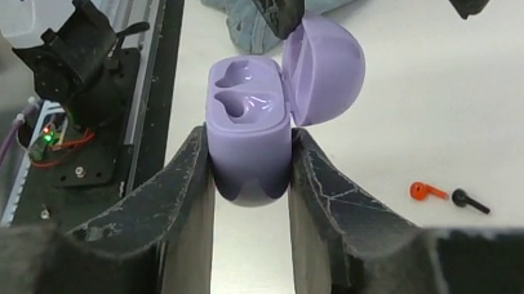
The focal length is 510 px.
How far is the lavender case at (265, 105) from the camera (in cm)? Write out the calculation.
Real size ≈ 4.6 cm
Opposite edges: (214, 173), (331, 20)
Size in pixels = sqrt((331 - 214)^2 + (173 - 20)^2) = 193 px
Distance from the camera = focal length * real size / size in pixels = 510 * 4.6 / 193 = 12.2 cm
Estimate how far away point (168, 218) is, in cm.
8.3
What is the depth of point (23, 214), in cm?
51.3
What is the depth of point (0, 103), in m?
0.638
